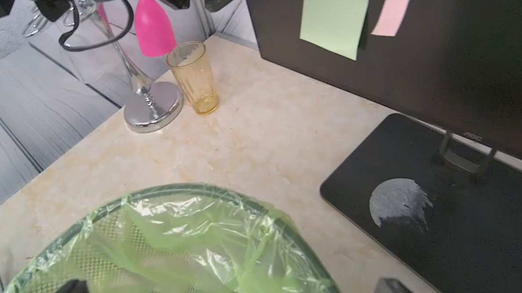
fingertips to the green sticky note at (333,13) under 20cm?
no
